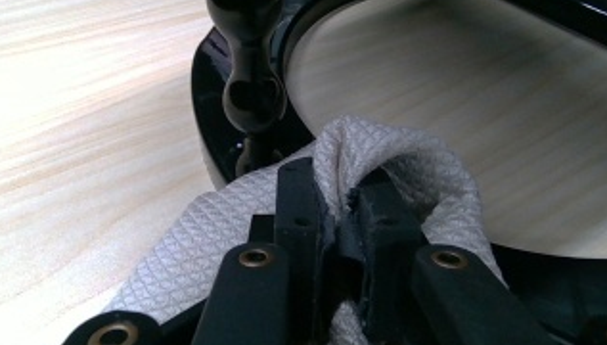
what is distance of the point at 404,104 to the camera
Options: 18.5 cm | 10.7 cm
18.5 cm

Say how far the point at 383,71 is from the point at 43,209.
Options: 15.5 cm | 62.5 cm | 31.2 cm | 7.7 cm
15.5 cm

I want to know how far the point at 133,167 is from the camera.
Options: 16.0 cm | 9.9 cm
16.0 cm

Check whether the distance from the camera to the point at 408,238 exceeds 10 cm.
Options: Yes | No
No

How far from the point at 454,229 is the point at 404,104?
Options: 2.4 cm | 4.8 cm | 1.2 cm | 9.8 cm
9.8 cm

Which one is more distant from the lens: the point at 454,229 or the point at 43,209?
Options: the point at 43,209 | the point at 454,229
the point at 43,209

